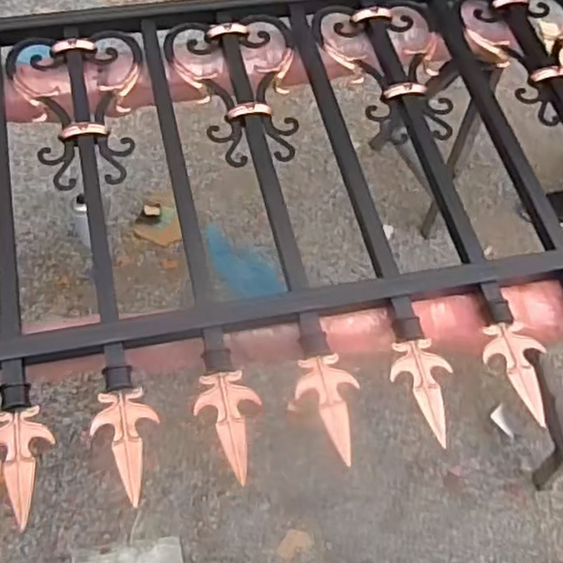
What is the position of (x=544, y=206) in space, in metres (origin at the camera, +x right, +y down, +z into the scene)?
(0.377, -0.114, 1.041)

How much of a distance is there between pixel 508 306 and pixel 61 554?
3.030 ft

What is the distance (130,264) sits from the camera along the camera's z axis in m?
1.576

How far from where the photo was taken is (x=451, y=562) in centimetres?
143.1

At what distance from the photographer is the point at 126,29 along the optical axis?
42.64 inches

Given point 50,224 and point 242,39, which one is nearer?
point 242,39

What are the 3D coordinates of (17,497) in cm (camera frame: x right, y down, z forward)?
(-31.2, 25.2, 76.5)

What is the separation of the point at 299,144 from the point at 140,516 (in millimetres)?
1016

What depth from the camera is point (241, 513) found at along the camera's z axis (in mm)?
1376

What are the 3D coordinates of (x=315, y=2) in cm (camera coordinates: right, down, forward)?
(5.3, -49.6, 117.0)

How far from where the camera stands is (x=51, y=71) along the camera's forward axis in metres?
1.037

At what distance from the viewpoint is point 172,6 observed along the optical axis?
1.106 meters

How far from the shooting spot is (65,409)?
1.392m

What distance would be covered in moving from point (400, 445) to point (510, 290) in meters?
0.600

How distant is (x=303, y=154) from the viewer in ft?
5.877

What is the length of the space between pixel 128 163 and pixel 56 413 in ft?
2.207

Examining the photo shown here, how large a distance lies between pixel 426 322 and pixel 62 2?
1584 millimetres

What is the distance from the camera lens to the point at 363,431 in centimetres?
149.6

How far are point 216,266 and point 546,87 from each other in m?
0.776
